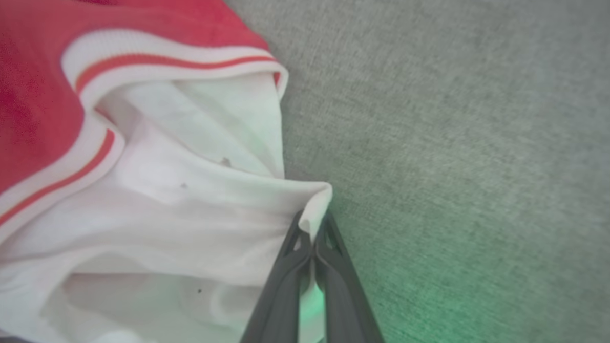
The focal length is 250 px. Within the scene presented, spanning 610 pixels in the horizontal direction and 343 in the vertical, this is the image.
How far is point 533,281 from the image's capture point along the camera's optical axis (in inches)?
3.34

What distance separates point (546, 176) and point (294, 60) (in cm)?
9.9

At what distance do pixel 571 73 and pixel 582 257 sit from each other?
6.5 cm

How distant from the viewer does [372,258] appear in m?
0.093

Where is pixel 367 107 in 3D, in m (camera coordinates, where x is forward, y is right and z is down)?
(0.093, 0.023, -0.024)

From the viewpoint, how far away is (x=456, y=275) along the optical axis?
8.8 centimetres

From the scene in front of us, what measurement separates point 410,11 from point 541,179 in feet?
0.251

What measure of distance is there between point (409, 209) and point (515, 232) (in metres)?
0.037

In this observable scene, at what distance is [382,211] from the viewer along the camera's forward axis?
9.2cm

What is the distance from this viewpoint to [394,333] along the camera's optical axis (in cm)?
9.1

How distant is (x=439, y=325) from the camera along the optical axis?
8.9 cm

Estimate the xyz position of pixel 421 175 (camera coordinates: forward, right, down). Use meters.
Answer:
(0.090, 0.042, 0.001)

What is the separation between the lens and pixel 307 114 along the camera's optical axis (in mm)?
96

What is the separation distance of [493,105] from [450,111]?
0.60 inches

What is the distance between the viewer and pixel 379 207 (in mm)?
93

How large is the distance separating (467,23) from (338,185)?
7.6cm

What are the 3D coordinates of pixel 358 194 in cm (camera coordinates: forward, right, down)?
(9.4, 2.0, 0.8)

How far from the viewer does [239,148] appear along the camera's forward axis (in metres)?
0.088
